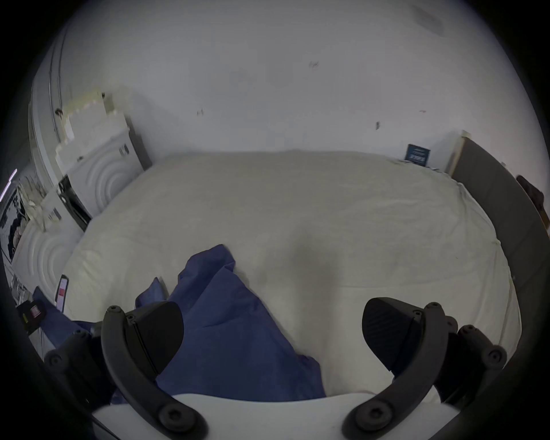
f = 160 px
- sensor-to-surface at (363, 299) distance (mm): 267
- distance from the surface at (232, 351) to the surface at (339, 113) (mm): 946
- the surface at (232, 351) depth (mm): 215
- camera range to the surface at (388, 281) (mm): 282
